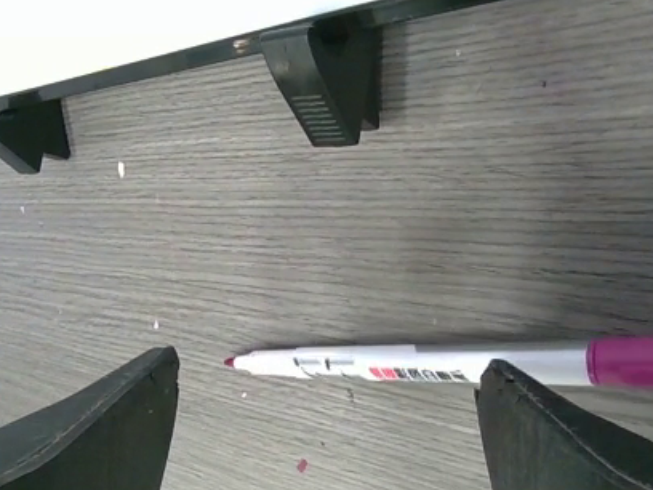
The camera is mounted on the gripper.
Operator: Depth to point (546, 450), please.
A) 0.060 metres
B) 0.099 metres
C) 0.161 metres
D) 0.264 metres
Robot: B) 0.099 metres
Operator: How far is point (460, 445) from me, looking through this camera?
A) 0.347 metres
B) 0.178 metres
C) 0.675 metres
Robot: B) 0.178 metres
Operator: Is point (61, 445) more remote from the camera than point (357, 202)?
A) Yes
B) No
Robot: B) No
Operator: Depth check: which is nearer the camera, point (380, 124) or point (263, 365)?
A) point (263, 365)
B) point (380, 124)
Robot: B) point (380, 124)
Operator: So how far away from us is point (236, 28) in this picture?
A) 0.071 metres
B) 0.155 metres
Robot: B) 0.155 metres
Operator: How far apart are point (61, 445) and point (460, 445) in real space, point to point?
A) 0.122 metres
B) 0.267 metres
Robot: A) 0.122 metres
